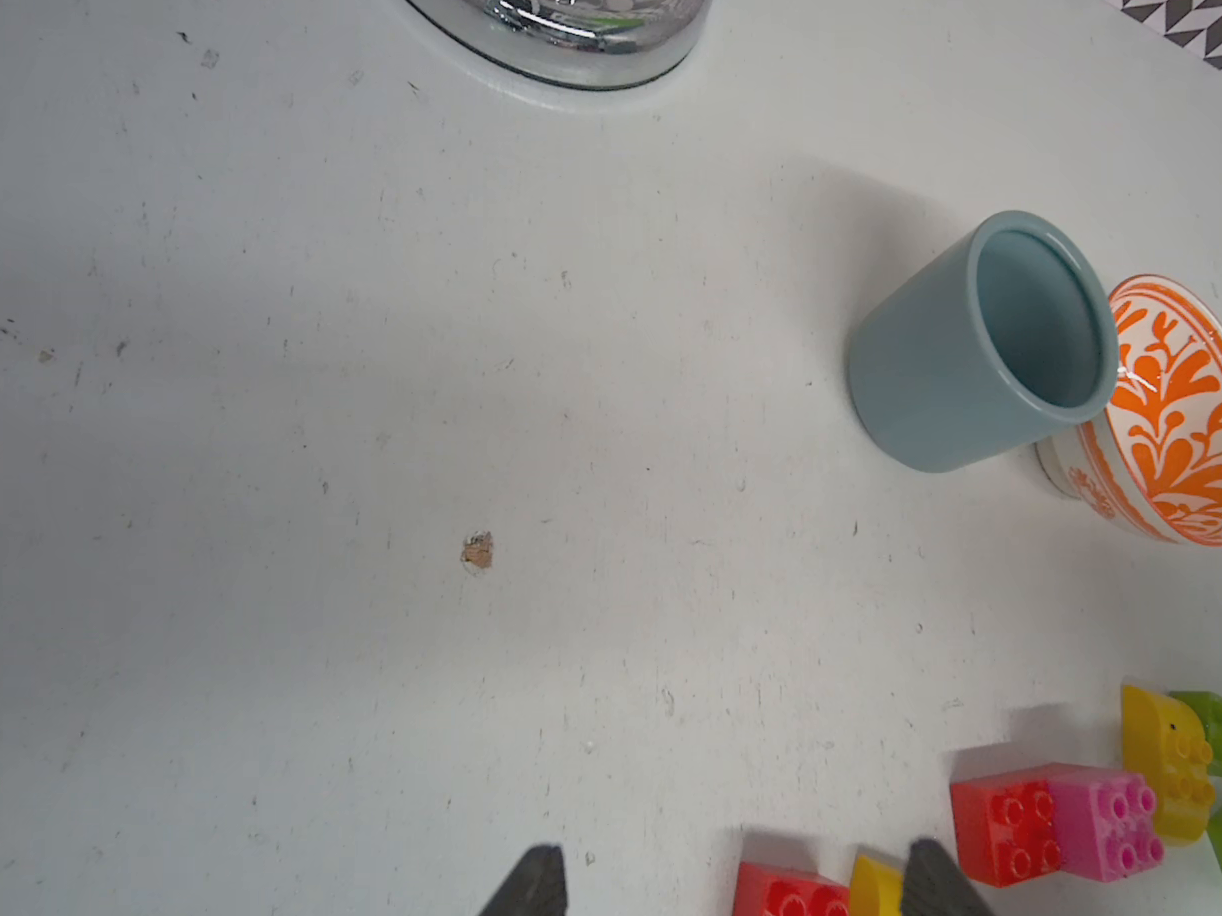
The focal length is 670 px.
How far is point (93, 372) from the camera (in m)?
0.180
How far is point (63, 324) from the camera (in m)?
0.179
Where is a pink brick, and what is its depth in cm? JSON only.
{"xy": [1106, 801], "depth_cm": 25.0}
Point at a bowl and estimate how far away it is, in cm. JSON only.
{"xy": [1166, 464], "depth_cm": 33.7}
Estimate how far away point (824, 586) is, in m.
0.263
